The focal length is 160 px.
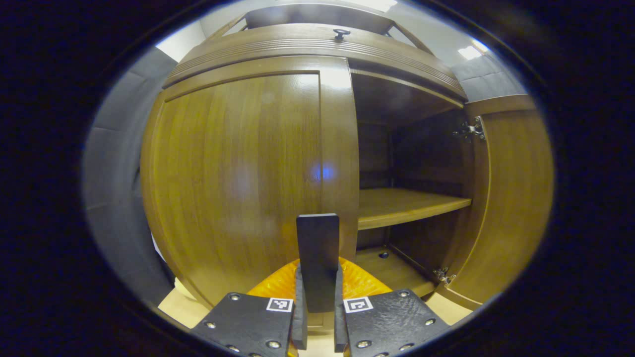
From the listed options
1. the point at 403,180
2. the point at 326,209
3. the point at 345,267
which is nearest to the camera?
the point at 345,267

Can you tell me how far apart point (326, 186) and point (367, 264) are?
50.6 centimetres

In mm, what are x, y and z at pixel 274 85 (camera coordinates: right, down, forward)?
(-53, -137, 161)

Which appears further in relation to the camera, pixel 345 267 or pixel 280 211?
pixel 280 211

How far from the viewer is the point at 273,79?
0.159m

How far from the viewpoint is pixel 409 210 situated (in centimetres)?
23.2

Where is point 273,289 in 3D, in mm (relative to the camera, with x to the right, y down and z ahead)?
(-33, 94, 92)

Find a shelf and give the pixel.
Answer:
[401,206]

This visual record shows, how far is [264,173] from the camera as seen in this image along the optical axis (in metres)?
0.169

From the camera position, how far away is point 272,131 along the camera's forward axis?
0.167m

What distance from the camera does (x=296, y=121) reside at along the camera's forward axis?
6.62 inches

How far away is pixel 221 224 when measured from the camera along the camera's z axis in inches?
6.59

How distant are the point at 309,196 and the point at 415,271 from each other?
52.4 cm

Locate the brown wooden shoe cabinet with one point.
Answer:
[317, 44]

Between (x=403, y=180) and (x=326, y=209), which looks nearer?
(x=326, y=209)

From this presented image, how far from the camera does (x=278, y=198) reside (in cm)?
17.2

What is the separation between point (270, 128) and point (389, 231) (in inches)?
26.17

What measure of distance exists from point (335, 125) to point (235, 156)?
0.121 m

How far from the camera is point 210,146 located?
6.30 inches
